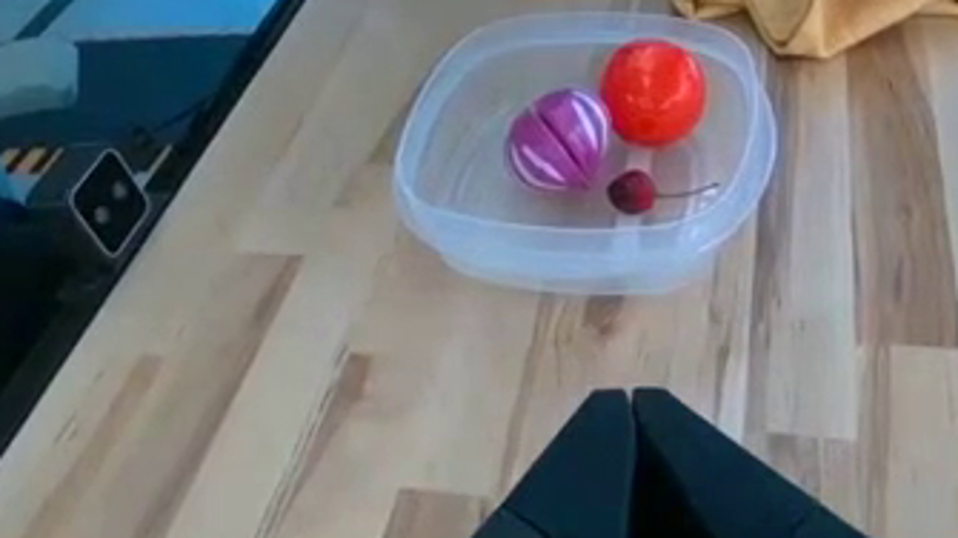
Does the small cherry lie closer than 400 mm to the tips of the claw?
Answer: Yes.
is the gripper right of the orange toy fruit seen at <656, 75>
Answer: No.
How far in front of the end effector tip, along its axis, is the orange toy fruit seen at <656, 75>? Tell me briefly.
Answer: Approximately 368 mm.
